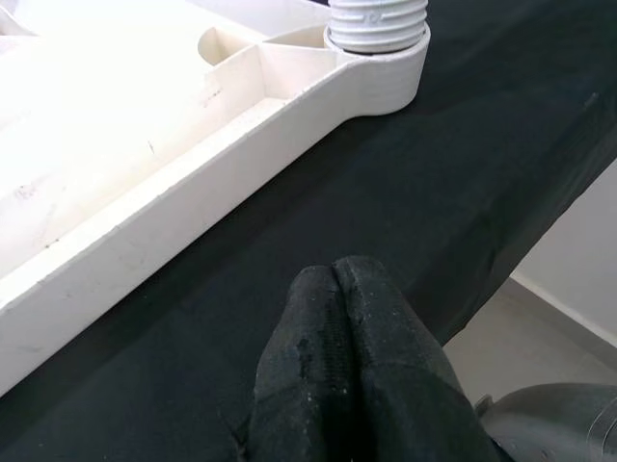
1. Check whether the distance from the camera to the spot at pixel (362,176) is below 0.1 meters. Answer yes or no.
No
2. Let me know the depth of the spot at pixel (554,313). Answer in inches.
About 35.8 inches
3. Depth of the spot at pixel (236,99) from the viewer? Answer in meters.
About 0.250 meters
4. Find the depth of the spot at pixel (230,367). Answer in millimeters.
About 160 millimeters
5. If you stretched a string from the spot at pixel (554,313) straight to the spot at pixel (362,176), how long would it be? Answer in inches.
About 35.7 inches
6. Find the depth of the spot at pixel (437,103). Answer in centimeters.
About 24.7 centimeters
